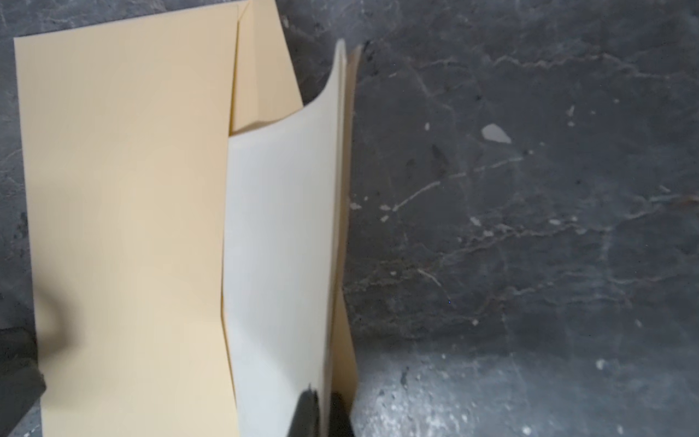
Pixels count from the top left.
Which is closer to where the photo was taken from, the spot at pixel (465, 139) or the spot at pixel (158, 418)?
Should be the spot at pixel (465, 139).
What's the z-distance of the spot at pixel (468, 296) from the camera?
Around 12.8 cm.
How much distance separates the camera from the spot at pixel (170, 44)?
Close to 13.5 cm.
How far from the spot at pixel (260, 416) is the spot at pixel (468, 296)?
I'd say 8.5 cm.
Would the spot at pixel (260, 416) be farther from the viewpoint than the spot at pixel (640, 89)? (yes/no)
yes
